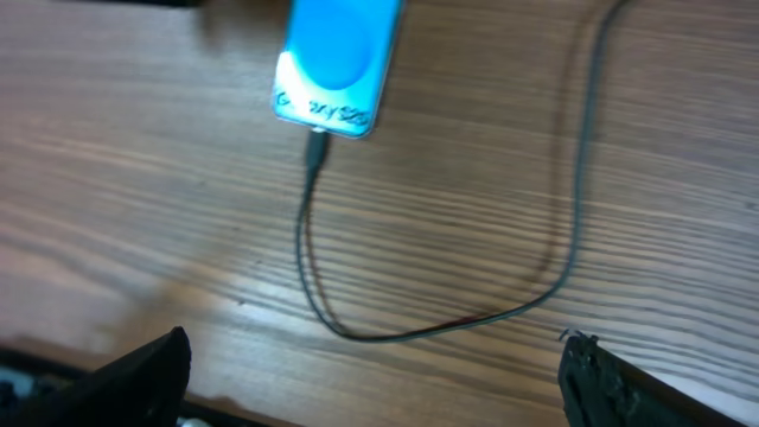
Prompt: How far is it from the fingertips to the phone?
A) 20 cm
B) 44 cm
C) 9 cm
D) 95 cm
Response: A

